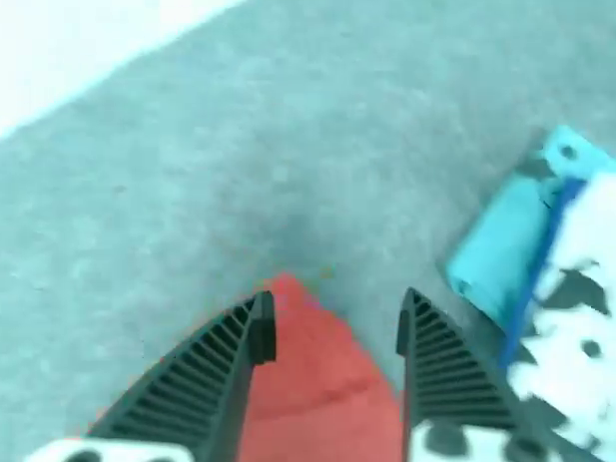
The point at (404, 72) farther than the point at (158, 215) by? No need to be exact. Don't use digits. six centimetres
In this picture, how far from the camera is the point at (278, 95)? No need to be exact. Don't use digits. thirty-five centimetres
Tell me the distance from the viewpoint to the point at (309, 231). No need to be exact. Don't use digits. thirty centimetres
Not the pixel distance, the real one: how far is the point at (119, 275) from the point at (404, 72)? No need to be exact. Don't use digits. twenty-six centimetres
Depth of the point at (119, 275) from the viewer? No need to be exact. Don't use digits. twenty-eight centimetres
distance from camera to the point at (384, 328)? No need to be exact. Don't use digits. twenty-seven centimetres
Find the distance between the point at (562, 440) and the camera. No need to be exact. Don't use digits. twenty-four centimetres
